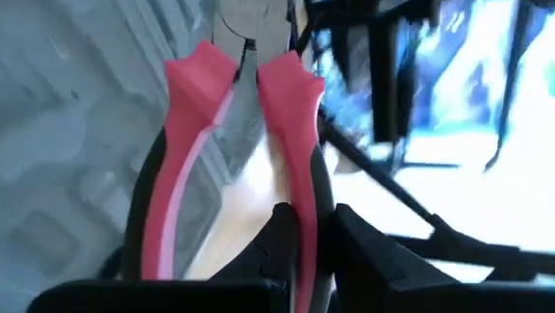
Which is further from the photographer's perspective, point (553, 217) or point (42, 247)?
point (553, 217)

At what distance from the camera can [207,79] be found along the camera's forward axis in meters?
0.09

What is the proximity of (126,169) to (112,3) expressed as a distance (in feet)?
0.31

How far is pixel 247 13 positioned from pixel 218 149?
216mm

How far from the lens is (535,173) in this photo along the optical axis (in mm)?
1730

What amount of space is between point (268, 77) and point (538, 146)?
7.077ft

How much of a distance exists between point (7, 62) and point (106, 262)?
4.27 inches

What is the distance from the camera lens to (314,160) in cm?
9.0

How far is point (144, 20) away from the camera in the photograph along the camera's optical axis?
7.73 inches

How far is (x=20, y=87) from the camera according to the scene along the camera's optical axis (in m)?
0.13

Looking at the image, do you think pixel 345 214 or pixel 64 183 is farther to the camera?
pixel 64 183

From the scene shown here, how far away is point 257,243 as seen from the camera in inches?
2.81

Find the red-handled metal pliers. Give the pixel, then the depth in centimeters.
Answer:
(290, 102), 8.9 centimeters

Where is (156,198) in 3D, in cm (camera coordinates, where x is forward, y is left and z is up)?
(9.2, 3.6, -1.3)

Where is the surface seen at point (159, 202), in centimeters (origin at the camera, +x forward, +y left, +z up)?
(9.2, 3.5, -1.4)

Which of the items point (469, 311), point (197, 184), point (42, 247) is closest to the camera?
point (469, 311)

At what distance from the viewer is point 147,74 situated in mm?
199

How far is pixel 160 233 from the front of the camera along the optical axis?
3.61 inches
